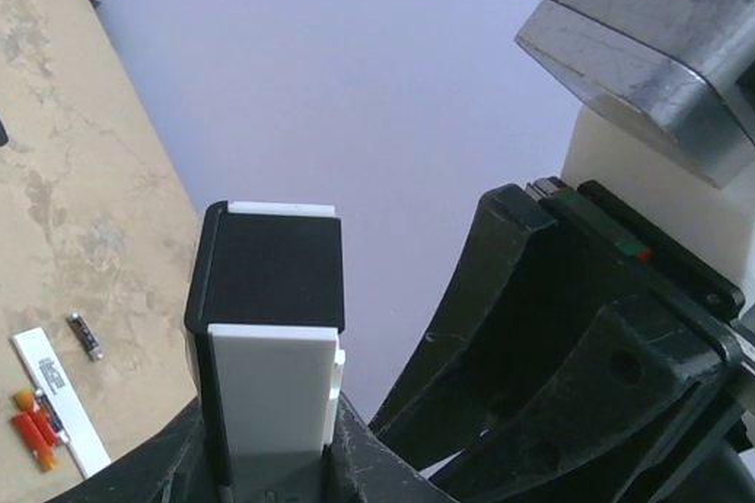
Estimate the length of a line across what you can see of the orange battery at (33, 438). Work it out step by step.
True size ≈ 4.3 cm
Opposite edges: (18, 414), (52, 468)
Size in the image = √((52 − 18)² + (468 − 414)²) = 64 px
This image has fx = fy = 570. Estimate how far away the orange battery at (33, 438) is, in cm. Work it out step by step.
Depth = focal length × true size ÷ size in the image = 570 × 4.3 ÷ 64 = 38.3 cm
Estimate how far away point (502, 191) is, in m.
0.155
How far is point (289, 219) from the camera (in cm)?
9.4
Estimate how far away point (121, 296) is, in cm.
53.9
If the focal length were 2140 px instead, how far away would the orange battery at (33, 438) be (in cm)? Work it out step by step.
Depth = focal length × true size ÷ size in the image = 2140 × 4.3 ÷ 64 = 143.8 cm
